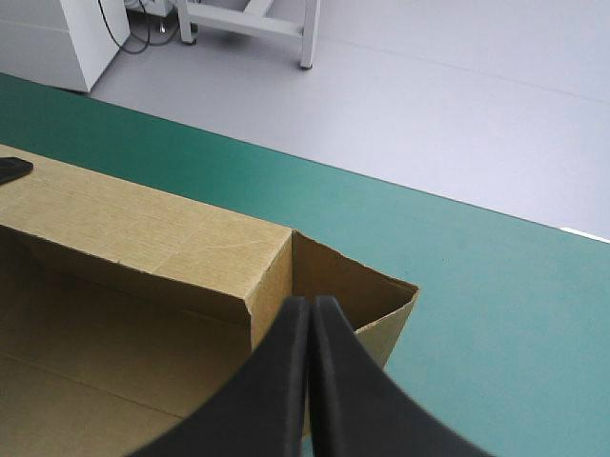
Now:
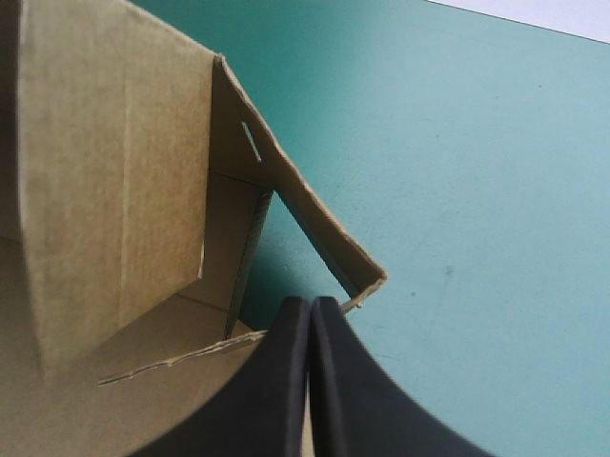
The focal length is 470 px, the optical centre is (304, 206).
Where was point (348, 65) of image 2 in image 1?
hidden
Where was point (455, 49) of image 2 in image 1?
[368, 222]
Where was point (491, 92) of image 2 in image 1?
[398, 267]
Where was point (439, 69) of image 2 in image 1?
[355, 244]
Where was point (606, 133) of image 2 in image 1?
[492, 306]
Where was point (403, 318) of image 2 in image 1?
out of view
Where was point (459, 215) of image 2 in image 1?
hidden
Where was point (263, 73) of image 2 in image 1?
hidden
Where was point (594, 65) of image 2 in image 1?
[484, 235]
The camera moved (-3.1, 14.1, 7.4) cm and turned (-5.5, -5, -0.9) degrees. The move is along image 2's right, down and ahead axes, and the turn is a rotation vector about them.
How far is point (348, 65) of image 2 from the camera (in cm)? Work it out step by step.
Same point in image 1: hidden, so can't triangulate
Depth by eye ~ 51.2 cm
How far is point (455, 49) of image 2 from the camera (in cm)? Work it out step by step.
Same point in image 1: (368, 222)
Lens distortion: small
Without the rotation = (368, 222) rotated by (5.5, 5, 0.9) degrees = (411, 178)
Shift in y = 178 - 49 = 129 px
Pixels from centre = 178 - 206 = -28 px
Depth = (focal length * move down - pixels from centre * move ahead) / shift = (470 * 14.1 - (-28) * 7.4) / 129 = (6627 - (-207.2)) / 129 = 6834.2 / 129 = 53.0 cm
